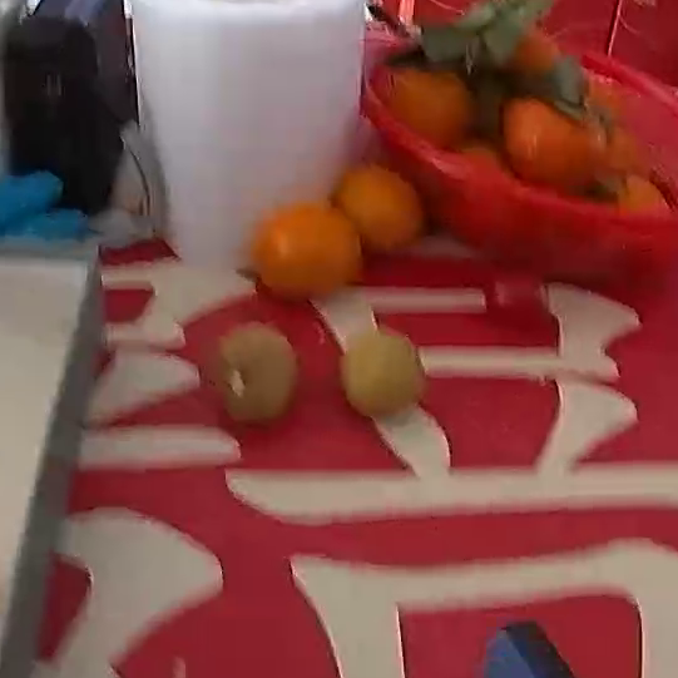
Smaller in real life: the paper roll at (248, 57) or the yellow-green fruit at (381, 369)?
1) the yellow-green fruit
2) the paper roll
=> 1
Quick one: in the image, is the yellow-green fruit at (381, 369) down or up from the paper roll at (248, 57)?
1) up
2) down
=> 2
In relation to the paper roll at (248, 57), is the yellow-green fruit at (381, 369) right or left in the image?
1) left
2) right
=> 2
